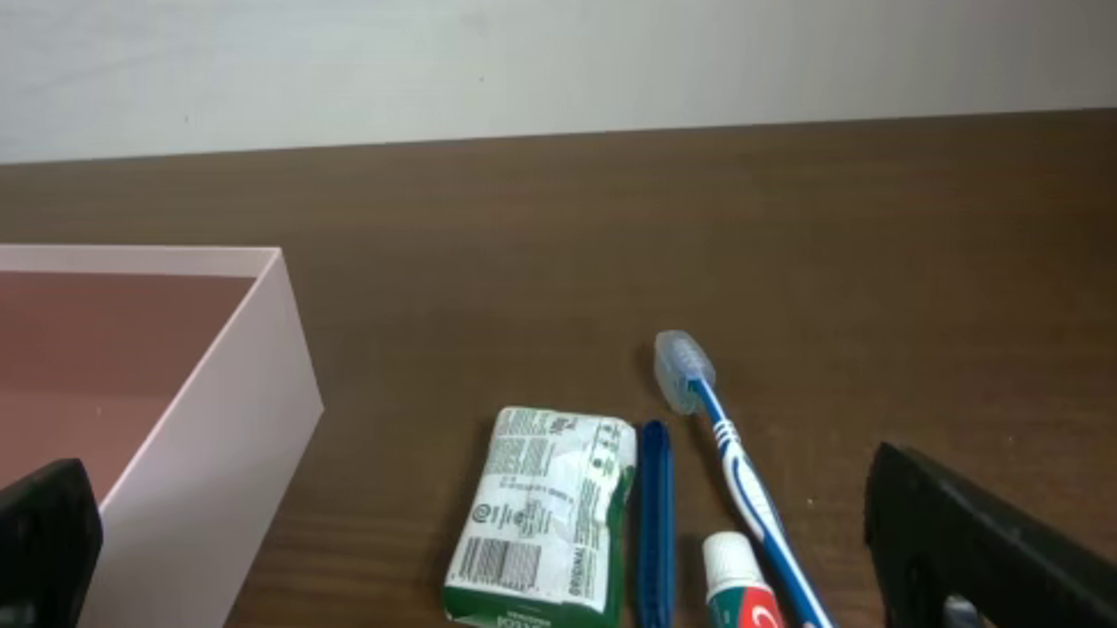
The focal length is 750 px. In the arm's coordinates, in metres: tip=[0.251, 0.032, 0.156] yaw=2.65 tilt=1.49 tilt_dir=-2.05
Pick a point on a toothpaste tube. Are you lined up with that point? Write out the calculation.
Toothpaste tube: pixel (741, 597)
Going straight down, the gripper lands: below the image
Gap right in the image ≈ 0.075 m
Gap up in the image ≈ 0.079 m
Image right, in the arm's axes = (cos(yaw), sin(yaw)) = (cos(2.65), sin(2.65)) = (-0.882, 0.472)
Image up, in the arm's axes = (-sin(yaw), cos(yaw)) = (-0.472, -0.882)
Move = gap right · image right + gap up · image up = 0.075 · (-0.882, 0.472) + 0.079 · (-0.472, -0.882) = (-0.103, -0.034) m
Target = tip + move = (0.251, 0.032) + (-0.103, -0.034) = (0.148, -0.002) m
Distance to move = √((-0.103)² + (-0.034)²) = 0.108 m
Lined up (within 0.02 m)? 0.108 ≥ 0.02, so no
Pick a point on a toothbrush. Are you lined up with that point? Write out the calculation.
Toothbrush: pixel (684, 367)
Going straight down, the gripper lands: below the image
Gap right in the image ≈ 0.086 m
Gap up in the image ≈ 0.188 m
Image right, in the arm's axes = (cos(yaw), sin(yaw)) = (cos(2.65), sin(2.65)) = (-0.882, 0.472)
Image up, in the arm's axes = (-sin(yaw), cos(yaw)) = (-0.472, -0.882)
Move = gap right · image right + gap up · image up = 0.086 · (-0.882, 0.472) + 0.188 · (-0.472, -0.882) = (-0.165, -0.125) m
Target = tip + move = (0.251, 0.032) + (-0.165, -0.125) = (0.086, -0.093) m
Distance to move = √((-0.165)² + (-0.125)²) = 0.207 m
Lined up (within 0.02 m)? 0.207 ≥ 0.02, so no
